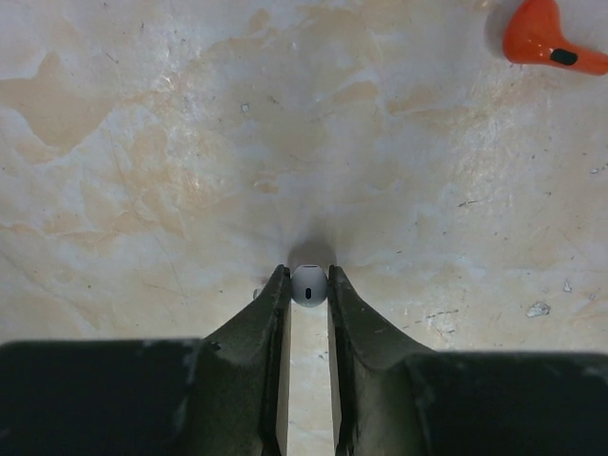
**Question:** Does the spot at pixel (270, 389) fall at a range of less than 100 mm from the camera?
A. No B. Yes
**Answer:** B

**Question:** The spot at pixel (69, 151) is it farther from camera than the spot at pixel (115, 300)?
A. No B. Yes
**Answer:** A

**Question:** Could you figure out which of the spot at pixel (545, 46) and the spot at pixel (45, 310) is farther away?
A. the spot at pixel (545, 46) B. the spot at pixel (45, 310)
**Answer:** B

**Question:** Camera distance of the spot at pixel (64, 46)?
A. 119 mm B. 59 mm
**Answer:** A

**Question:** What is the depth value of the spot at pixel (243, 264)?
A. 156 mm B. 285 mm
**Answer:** A

